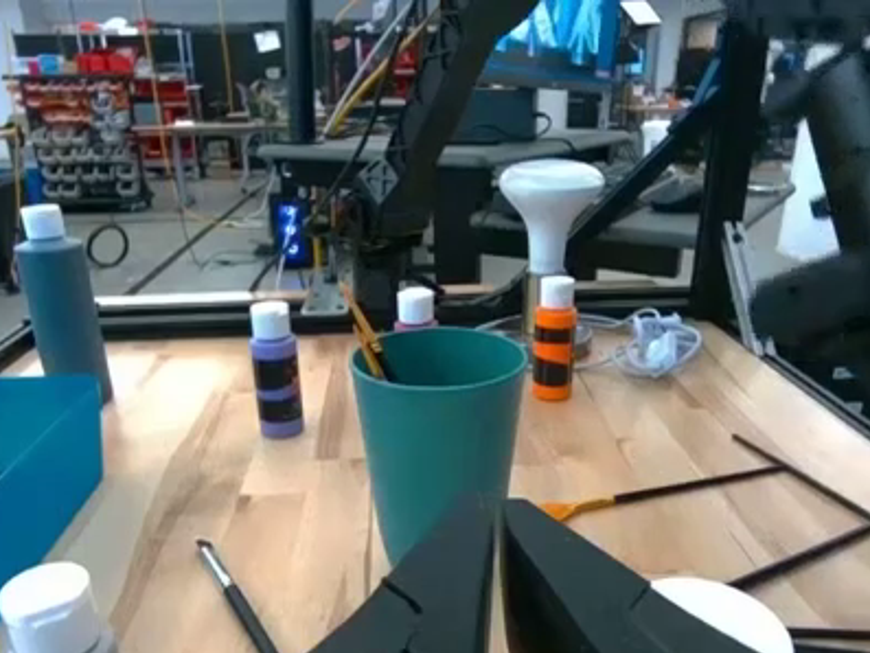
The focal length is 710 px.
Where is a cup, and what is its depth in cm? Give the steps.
Pixel: (439, 417)
Endpoints: (367, 453), (516, 427)
Size in pixels = √((516 − 367)² + (453 − 427)²) = 151 px
Real size ≈ 7.5 cm
Distance from the camera = focal length × real size ÷ size in pixels = 710 × 7.5 ÷ 151 = 35.3 cm
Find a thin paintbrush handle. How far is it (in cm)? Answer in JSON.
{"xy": [844, 540], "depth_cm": 40.9}
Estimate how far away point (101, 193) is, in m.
4.28
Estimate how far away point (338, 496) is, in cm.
46.5
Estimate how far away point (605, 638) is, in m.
0.06
